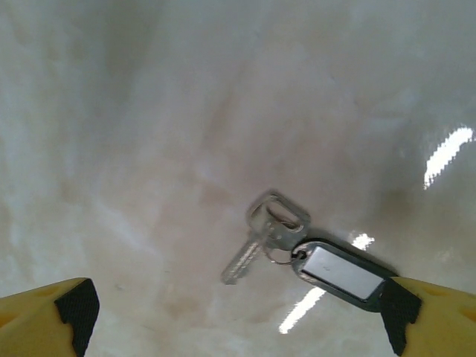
Someone behind the camera is looking at the loose key @ x=262, y=237. Which way should they turn their head to see the black tag @ x=341, y=271, right or left?
right
Would packing the black tag @ x=341, y=271 away shrink the tally of items right of the gripper in the camera's view?
yes
